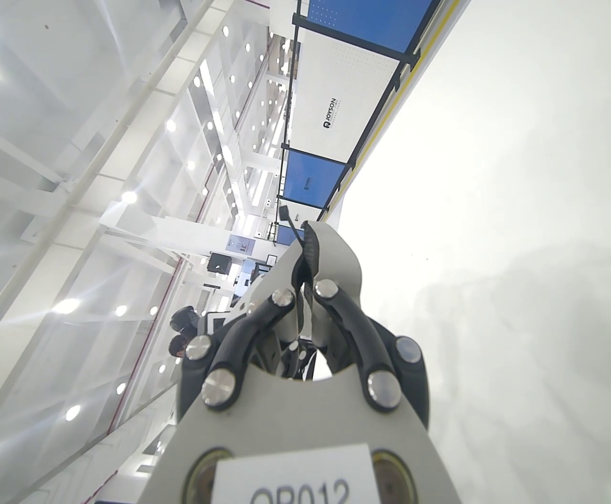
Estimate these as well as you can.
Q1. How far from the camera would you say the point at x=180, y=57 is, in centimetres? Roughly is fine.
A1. 523 cm.

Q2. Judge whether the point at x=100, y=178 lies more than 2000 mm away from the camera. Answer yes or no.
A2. Yes.

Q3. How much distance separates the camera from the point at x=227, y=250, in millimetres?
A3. 5300 mm.

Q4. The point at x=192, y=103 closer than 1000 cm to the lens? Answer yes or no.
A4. Yes.

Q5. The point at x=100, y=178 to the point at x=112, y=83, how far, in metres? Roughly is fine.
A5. 2.02 m.

